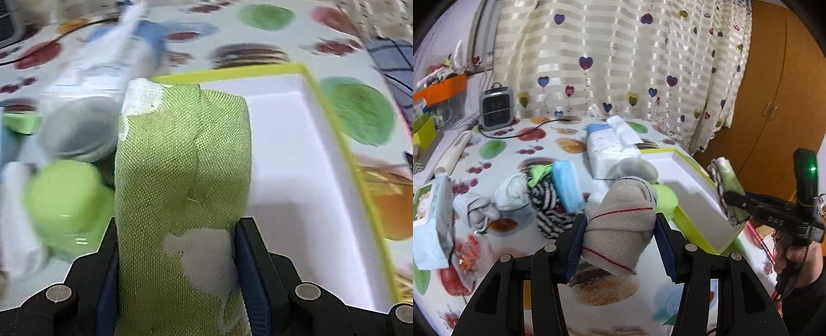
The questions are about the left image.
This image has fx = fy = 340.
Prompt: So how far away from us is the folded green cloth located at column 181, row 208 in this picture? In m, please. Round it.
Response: 0.11 metres.

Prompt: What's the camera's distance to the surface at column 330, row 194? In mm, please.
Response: 246 millimetres.

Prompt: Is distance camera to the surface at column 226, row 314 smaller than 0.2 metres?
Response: Yes.

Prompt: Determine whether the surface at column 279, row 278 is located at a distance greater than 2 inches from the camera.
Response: Yes.

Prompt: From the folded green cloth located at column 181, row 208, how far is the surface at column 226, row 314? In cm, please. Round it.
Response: 4 centimetres.

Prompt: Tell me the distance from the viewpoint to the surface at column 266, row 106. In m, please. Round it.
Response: 0.32 metres.

